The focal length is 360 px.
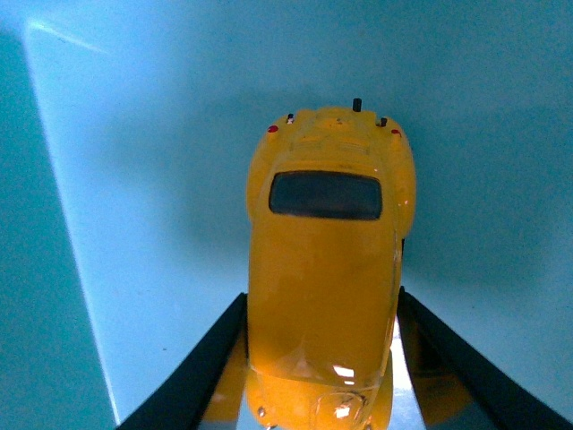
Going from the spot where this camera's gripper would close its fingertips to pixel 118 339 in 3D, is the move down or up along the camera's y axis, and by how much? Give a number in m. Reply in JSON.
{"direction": "down", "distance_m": 0.029}

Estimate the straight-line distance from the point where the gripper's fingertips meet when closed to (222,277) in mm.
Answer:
48

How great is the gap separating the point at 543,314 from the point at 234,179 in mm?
114

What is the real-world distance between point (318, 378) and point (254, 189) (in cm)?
5.0

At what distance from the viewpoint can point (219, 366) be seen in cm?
7.0

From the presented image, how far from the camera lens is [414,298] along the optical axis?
92 mm

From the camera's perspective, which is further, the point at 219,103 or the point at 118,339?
the point at 118,339

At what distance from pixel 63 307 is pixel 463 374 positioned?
14.0 centimetres

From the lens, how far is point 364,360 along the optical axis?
0.269 feet

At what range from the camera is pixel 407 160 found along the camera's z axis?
9.4cm

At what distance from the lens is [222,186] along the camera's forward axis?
13.0cm

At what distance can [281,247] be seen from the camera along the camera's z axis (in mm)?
84

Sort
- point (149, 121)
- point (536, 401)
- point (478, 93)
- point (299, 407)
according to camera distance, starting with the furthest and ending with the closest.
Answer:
point (149, 121), point (478, 93), point (299, 407), point (536, 401)

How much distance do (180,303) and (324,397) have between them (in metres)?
0.077

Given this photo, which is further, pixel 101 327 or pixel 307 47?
pixel 101 327

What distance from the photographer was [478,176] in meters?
0.113

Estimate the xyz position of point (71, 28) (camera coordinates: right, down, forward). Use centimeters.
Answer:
(-8.0, -7.1, 13.1)

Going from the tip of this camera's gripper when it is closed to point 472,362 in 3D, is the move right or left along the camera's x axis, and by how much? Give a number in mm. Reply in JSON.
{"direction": "right", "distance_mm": 29}

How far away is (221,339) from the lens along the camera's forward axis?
7.7 cm

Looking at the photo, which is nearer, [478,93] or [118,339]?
[478,93]

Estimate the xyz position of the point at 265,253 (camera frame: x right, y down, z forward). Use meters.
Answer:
(-0.005, 0.008, 0.085)

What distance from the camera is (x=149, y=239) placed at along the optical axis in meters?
0.140

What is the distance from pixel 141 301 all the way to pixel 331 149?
0.104 metres

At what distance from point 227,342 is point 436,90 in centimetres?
9.6

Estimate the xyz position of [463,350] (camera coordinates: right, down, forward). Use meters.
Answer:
(0.037, 0.028, 0.075)

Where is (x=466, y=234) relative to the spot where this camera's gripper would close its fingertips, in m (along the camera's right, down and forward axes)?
(0.050, -0.017, 0.014)

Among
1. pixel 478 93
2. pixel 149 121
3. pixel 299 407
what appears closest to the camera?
pixel 299 407
